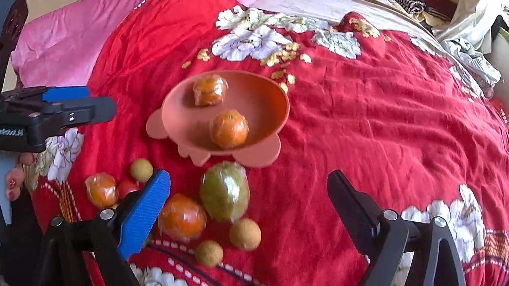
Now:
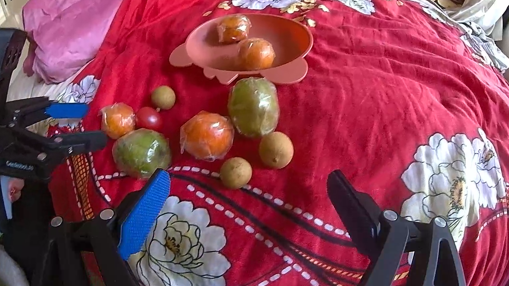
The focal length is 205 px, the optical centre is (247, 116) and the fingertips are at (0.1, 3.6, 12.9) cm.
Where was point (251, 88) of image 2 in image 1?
[220, 179]
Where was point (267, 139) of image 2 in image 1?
[236, 227]
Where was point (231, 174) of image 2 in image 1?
[204, 257]
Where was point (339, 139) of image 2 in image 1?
[306, 225]
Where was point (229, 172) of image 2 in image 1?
[202, 256]
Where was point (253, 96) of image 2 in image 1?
[222, 188]
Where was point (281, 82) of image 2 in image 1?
[252, 165]
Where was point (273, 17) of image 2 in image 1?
[251, 76]
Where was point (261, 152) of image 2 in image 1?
[231, 237]
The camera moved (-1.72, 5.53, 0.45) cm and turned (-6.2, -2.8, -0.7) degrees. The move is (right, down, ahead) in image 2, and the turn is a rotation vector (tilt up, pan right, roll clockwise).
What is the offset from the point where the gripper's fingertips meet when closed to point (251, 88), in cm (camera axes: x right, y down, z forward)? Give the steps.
Same point in image 1: (220, 179)
Lens distortion: small
Without the rotation = (220, 179) rotated by (6.2, 2.8, 0.7) degrees = (230, 155)
Shift in y = 155 − 88 = 67 px
Pixels from centre = 155 − 116 = 39 px
Depth = (focal length × move down − pixels from centre × move ahead) ÷ shift = (205 × 5.53 − 39 × 0.45) ÷ 67 = (1133.65 − 17.55) ÷ 67 = 1116.1 ÷ 67 = 16.7 cm
Right of the camera = (x − centre x) × depth ÷ focal length = (251 − 247) × 16.7 ÷ 205 = 0.3 cm
Down from the camera = (y − centre y) × depth ÷ focal length = (88 − 116) × 16.7 ÷ 205 = -2.3 cm
From the fingertips = (right, down, depth) − fingertips = (0.3, -2.3, 16.7) − (0.1, 3.6, 12.9) = (0.2, -5.9, 3.8) cm
Is that point where the fingertips would close? no
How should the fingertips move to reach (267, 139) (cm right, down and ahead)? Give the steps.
Same point in image 1: (236, 227)
Lens distortion: too large to triangulate
Estimated depth ≈ 15.1 cm
Right of the camera = (x − centre x) × depth ÷ focal length = (267 − 247) × 15.1 ÷ 205 = 1.5 cm
Down from the camera = (y − centre y) × depth ÷ focal length = (139 − 116) × 15.1 ÷ 205 = 1.7 cm
From the fingertips = (right, down, depth) − fingertips = (1.5, 1.7, 15.1) − (0.1, 3.6, 12.9) = (1.4, -1.9, 2.2) cm
Is that point where the fingertips would close? no
